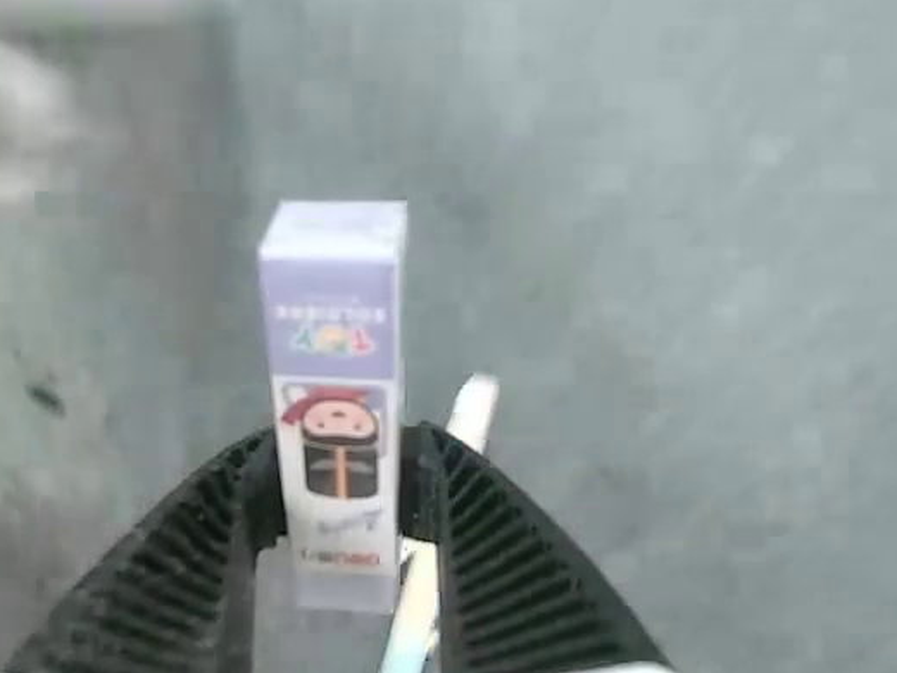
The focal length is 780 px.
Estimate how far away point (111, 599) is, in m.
0.094
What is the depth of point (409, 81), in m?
0.257
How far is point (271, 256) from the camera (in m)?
0.108
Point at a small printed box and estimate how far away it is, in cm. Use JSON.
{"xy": [328, 254], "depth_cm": 10.7}
